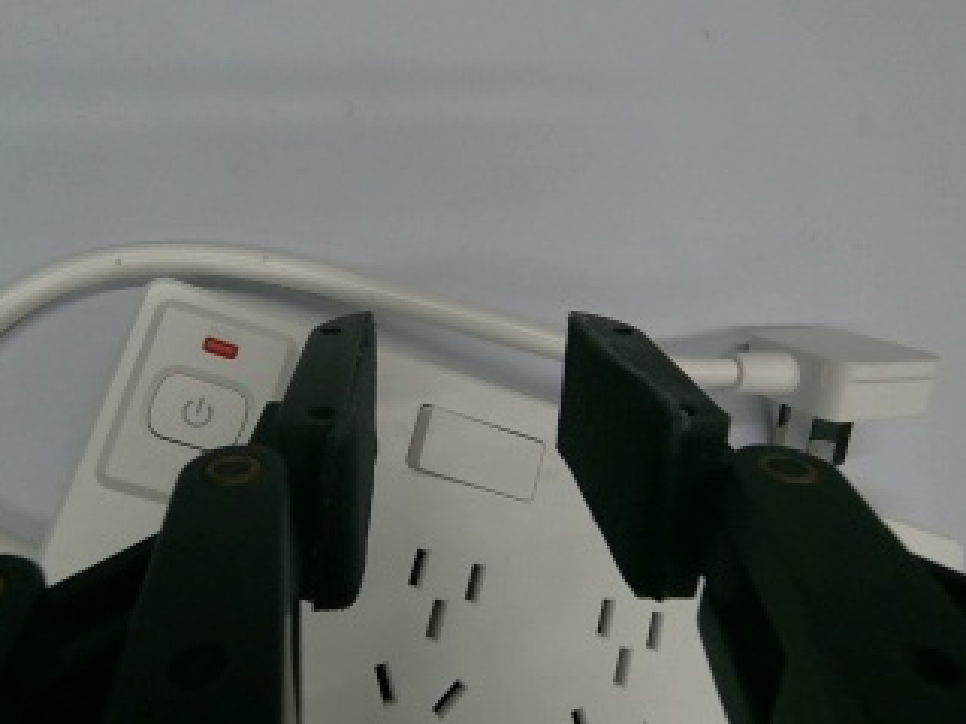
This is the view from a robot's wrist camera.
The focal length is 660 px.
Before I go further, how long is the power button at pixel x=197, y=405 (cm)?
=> 1.8 cm.
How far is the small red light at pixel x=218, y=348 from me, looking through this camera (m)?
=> 0.131 m.
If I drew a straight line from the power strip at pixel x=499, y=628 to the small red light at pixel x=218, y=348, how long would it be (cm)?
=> 8.2 cm.
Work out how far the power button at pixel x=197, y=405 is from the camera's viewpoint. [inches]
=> 5.1 in.
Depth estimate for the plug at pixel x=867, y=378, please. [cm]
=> 16.0 cm.
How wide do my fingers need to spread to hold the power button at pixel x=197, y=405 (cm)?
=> 1.2 cm.
